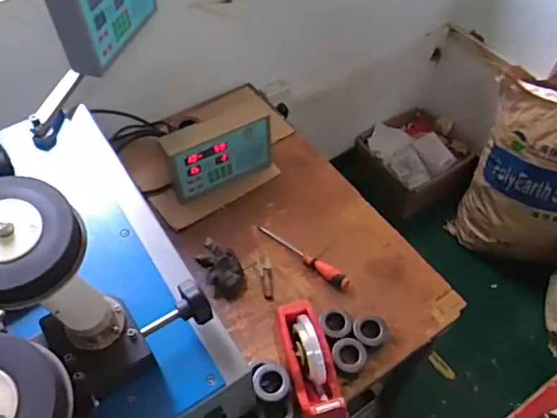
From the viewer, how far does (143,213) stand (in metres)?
0.791

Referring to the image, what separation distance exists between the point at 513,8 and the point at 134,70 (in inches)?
43.54

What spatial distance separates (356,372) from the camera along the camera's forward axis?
854 millimetres

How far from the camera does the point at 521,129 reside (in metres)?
1.368

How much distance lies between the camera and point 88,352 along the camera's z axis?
2.027ft

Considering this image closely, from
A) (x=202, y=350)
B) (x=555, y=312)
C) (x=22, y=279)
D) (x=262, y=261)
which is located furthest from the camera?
(x=555, y=312)

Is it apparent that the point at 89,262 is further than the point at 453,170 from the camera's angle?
No

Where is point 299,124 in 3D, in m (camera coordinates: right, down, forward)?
(0.063, -0.255, 1.523)

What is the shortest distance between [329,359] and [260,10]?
815mm

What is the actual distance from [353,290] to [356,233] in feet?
0.453

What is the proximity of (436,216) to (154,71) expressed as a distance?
44.36 inches

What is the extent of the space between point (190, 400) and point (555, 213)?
4.035 feet

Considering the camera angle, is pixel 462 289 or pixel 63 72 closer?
pixel 63 72

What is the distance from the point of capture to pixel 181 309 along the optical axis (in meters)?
0.669

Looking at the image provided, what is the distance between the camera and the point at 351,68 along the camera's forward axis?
1520 mm

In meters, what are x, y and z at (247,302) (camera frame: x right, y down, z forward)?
(-0.059, 0.177, 0.940)

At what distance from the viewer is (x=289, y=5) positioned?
48.55 inches

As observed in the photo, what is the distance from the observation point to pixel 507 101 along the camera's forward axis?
1389 millimetres

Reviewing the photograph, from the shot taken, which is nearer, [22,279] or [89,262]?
[22,279]

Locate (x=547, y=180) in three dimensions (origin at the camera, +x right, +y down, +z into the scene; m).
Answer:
(0.754, -0.079, 1.395)

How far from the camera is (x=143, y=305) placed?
69.7 centimetres

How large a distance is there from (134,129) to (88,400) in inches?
25.42

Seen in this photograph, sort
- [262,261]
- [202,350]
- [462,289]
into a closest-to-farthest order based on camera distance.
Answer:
[202,350] → [262,261] → [462,289]
